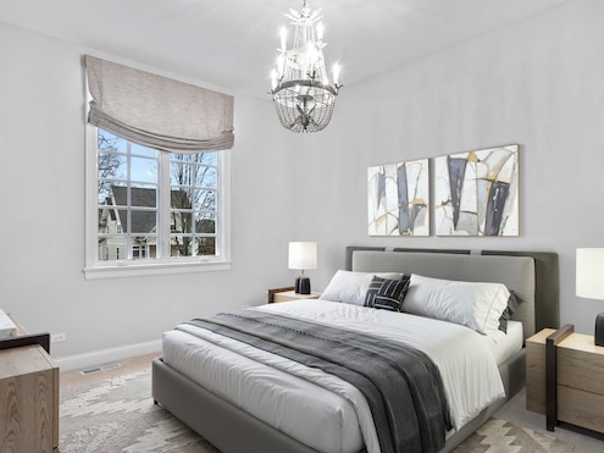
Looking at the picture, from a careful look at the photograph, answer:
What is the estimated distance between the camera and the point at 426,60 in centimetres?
389

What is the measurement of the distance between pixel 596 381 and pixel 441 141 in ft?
7.63

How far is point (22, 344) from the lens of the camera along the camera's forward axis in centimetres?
215

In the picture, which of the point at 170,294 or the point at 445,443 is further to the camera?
the point at 170,294

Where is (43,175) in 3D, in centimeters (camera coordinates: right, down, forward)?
(-219, -44, 367)

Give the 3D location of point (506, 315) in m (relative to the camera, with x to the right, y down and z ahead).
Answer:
(1.55, 0.67, 2.98)

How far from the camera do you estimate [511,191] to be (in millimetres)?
3230

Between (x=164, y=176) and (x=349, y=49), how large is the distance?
227cm

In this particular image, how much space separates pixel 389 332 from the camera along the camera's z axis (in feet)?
8.27

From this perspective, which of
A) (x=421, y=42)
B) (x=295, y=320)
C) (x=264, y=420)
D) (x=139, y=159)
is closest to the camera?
(x=264, y=420)

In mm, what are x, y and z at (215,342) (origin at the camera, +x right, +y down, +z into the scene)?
(-518, 702, 2522)

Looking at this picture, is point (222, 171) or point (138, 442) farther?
point (222, 171)

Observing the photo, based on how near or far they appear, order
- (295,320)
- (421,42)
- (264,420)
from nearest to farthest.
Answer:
(264,420) < (295,320) < (421,42)

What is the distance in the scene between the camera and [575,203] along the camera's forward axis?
2.90 m

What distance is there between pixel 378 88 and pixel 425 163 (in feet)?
3.51

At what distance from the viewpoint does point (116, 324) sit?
404cm

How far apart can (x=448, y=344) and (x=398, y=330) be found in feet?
1.16

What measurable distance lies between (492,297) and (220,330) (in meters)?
1.89

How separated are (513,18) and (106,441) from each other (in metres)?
4.13

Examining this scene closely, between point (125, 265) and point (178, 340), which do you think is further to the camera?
point (125, 265)

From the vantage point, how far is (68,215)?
3.79 m

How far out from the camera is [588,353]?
2.22 meters

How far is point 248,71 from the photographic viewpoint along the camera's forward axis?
433 centimetres
